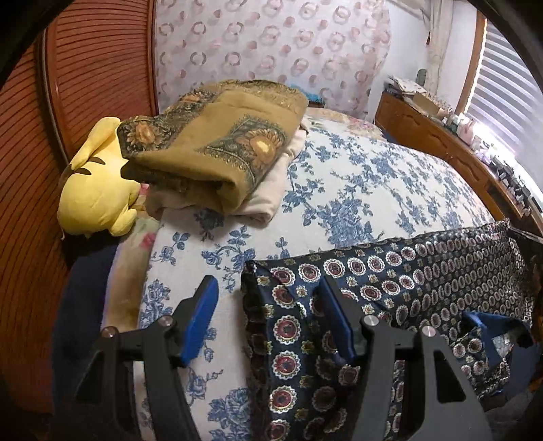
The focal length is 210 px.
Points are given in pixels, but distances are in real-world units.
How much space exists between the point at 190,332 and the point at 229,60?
6.879ft

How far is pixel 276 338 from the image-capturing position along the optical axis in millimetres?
95

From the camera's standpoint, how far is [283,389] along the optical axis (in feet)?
0.26

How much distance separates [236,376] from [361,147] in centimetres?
40.3

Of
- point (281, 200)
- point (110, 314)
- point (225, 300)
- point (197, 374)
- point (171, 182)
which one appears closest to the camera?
point (197, 374)

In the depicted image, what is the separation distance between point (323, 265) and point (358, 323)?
0.06 m

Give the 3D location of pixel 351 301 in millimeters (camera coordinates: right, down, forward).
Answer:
(39, 36, 88)

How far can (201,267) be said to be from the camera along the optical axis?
0.15 metres

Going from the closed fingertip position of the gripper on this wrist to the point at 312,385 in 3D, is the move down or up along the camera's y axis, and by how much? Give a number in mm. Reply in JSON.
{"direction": "down", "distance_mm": 49}

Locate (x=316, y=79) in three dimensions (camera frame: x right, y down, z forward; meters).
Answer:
(0.473, -1.431, 1.656)

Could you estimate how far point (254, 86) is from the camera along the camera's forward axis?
31.1 centimetres

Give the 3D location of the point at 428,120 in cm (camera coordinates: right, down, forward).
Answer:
(136.7, -88.7, 122.0)

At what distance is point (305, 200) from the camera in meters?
0.22

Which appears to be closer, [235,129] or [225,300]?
[225,300]

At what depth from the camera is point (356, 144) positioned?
358 mm

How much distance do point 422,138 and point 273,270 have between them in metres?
1.97

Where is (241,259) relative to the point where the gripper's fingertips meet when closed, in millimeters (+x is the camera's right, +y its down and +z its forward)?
(-22, -6, 34)

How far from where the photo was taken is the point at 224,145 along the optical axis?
0.16 meters

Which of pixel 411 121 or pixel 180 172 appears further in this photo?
pixel 411 121

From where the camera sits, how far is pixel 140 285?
0.35 metres

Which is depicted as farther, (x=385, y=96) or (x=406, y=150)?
(x=385, y=96)

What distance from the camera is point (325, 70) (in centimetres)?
157.5

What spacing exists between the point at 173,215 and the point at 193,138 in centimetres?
8.1

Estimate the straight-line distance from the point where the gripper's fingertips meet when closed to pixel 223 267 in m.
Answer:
0.04

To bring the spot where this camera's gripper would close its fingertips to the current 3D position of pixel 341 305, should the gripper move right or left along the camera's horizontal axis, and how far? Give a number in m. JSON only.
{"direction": "right", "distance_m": 0.033}

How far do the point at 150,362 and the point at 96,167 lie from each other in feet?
1.70

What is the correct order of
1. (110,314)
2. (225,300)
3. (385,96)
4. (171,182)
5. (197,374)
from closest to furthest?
(197,374), (225,300), (171,182), (110,314), (385,96)
